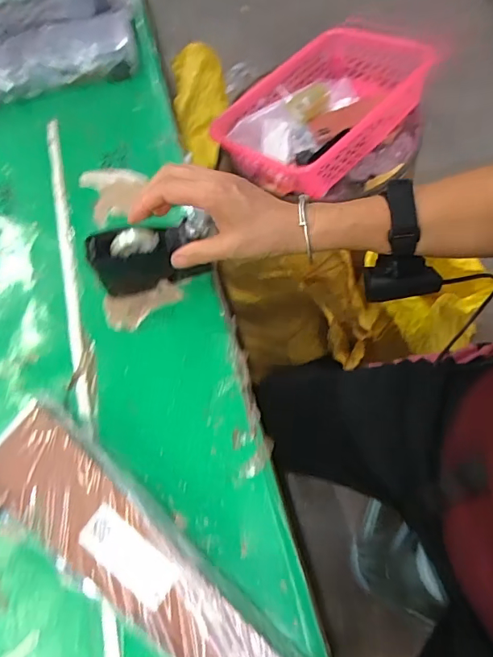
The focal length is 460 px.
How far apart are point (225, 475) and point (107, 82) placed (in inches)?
21.53

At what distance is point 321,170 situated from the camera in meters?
0.679

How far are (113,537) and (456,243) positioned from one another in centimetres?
36.8

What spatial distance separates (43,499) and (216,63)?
3.251 ft

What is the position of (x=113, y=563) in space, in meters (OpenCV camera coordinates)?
(-0.095, 0.173, 0.372)

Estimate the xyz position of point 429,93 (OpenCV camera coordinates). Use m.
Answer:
(0.521, -0.666, 1.197)

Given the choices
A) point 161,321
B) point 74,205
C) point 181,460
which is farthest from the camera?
point 74,205

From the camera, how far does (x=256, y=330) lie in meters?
0.951

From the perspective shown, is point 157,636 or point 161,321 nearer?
point 157,636

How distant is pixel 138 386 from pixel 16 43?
0.529 m

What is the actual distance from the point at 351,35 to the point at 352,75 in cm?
6.7

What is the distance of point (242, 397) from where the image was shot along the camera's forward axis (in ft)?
1.489

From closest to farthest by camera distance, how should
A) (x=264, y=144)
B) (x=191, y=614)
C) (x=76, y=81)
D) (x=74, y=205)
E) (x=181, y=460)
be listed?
(x=191, y=614)
(x=181, y=460)
(x=74, y=205)
(x=76, y=81)
(x=264, y=144)

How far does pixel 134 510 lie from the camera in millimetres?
381

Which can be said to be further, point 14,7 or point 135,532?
point 14,7

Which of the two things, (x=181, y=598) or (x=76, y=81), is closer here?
(x=181, y=598)

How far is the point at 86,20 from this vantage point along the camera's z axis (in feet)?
2.093

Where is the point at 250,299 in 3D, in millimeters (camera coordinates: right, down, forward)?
(15, -58, 868)

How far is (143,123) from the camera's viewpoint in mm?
647

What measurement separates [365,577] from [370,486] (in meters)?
0.416

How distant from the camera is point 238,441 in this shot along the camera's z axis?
0.436 metres

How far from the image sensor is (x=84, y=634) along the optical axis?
412mm

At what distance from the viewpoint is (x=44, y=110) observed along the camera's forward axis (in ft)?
2.109
